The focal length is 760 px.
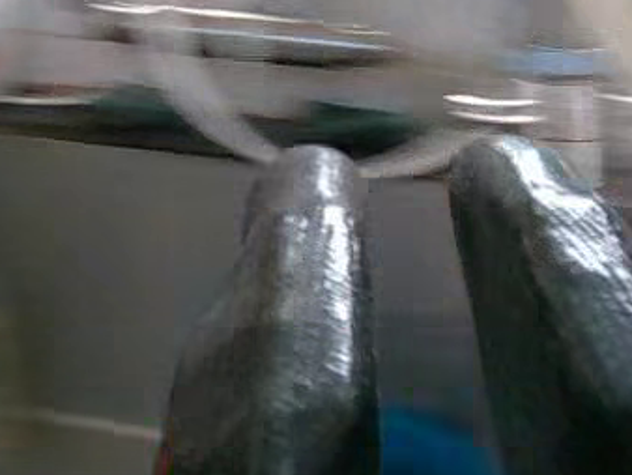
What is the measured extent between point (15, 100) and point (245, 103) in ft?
0.51

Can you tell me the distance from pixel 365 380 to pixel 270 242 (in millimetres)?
18

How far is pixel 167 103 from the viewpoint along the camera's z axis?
462 millimetres

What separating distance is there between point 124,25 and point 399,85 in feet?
0.57

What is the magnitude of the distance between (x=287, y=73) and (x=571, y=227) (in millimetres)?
414

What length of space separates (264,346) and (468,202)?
0.04 meters

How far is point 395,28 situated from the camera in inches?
18.13

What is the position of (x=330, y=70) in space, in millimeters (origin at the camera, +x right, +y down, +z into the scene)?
(8, -106, 466)

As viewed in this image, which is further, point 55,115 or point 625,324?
point 55,115

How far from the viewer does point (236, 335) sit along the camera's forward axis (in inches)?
2.51

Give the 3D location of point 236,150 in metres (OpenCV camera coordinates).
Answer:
(-0.049, -0.053, 0.446)

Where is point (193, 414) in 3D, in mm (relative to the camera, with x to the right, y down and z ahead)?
(-10, 14, 61)

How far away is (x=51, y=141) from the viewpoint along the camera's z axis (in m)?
0.46

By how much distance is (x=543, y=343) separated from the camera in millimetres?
65

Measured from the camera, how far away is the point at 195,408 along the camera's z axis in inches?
2.43

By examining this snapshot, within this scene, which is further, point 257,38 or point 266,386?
point 257,38

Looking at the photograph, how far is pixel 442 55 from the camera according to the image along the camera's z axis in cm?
45.8

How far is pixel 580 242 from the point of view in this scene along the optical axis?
69 mm

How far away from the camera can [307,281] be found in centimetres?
6.7
